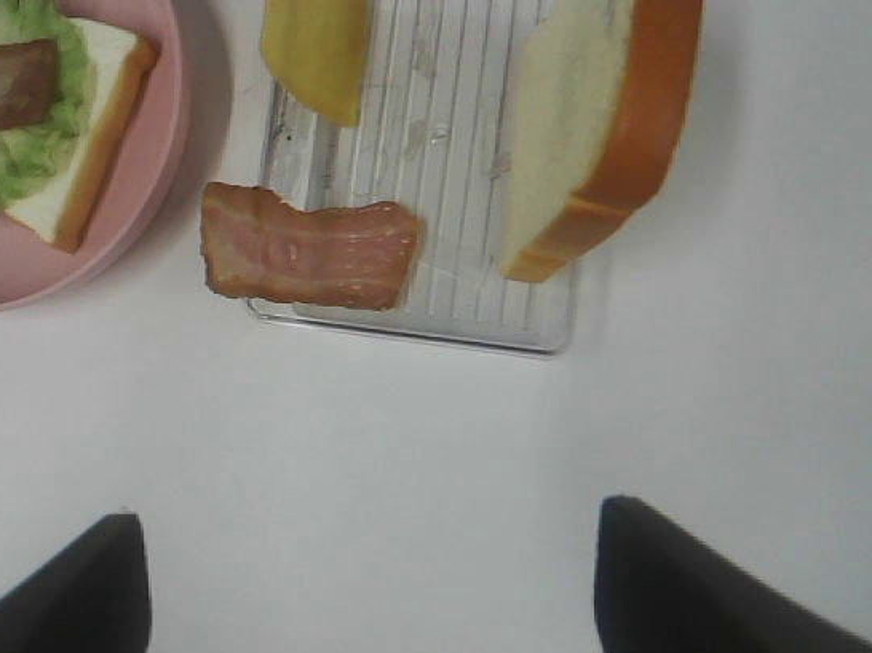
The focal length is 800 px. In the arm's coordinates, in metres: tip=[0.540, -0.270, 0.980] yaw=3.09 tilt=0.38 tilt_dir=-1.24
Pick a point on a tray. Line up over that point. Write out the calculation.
Tray: at (430, 142)
Where the gripper would land: (427, 418)
Error right in the image ~ 0.000 m
Error up in the image ~ 0.126 m
Image right, in the arm's axes = (cos(yaw), sin(yaw)) = (cos(3.09), sin(3.09)) = (-0.999, 0.052)
Image up, in the arm's axes = (-sin(yaw), cos(yaw)) = (-0.052, -0.999)
Move = error right * image right + error up * image up = 0.000 * (-0.999, 0.052) + 0.126 * (-0.052, -0.999) = (-0.007, -0.126) m
Target = tip + move = (0.540, -0.270) + (-0.007, -0.126) = (0.533, -0.396) m
Distance to move = sqrt((-0.007)**2 + (-0.126)**2) = 0.126 m
Lined up already (within 0.02 m)? 0.126 >= 0.02, so no
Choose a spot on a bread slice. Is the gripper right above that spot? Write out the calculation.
Bread slice: at (607, 64)
Where the gripper would land: (427, 418)
Error right in the image ~ 0.057 m
Error up in the image ~ 0.116 m
Image right, in the arm's axes = (cos(yaw), sin(yaw)) = (cos(3.09), sin(3.09)) = (-0.999, 0.052)
Image up, in the arm's axes = (-sin(yaw), cos(yaw)) = (-0.052, -0.999)
Move = error right * image right + error up * image up = 0.057 * (-0.999, 0.052) + 0.116 * (-0.052, -0.999) = (-0.063, -0.113) m
Target = tip + move = (0.540, -0.270) + (-0.063, -0.113) = (0.477, -0.383) m
Distance to move = sqrt((-0.063)**2 + (-0.113)**2) = 0.129 m
Lined up (within 0.02 m)? 0.129 >= 0.02, so no
